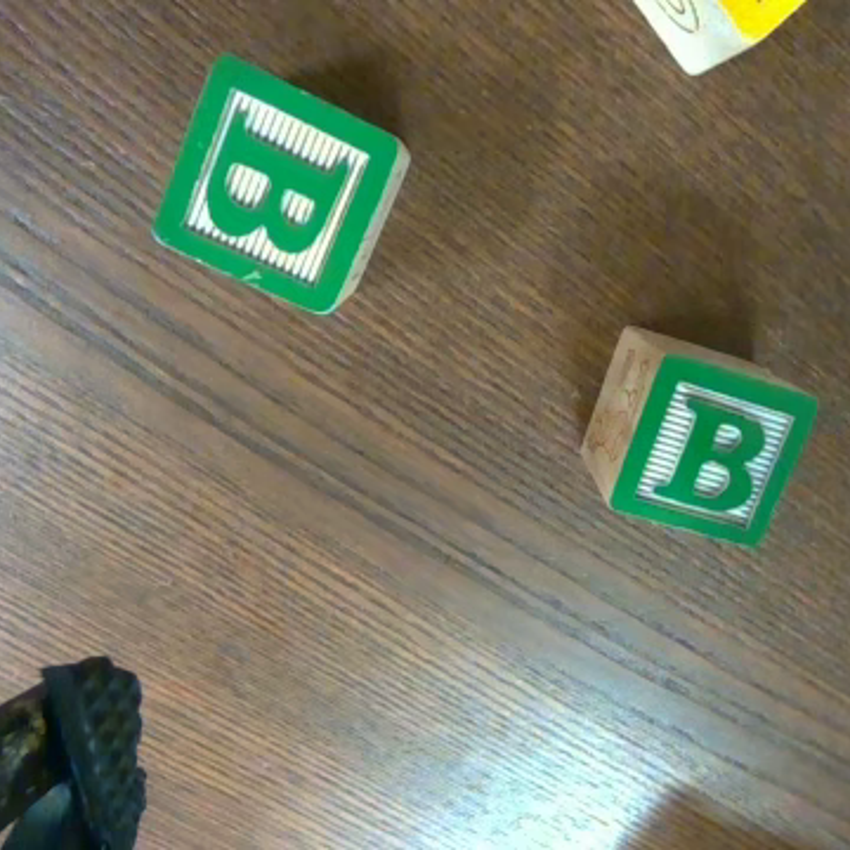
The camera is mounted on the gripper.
By how much, and which way, is the block at (291, 168) off to the side of the gripper (cm)? Positive means left. 3.4
How far must the end effector move forward until its tips are level with the block at (291, 168) (cm)? 5.2
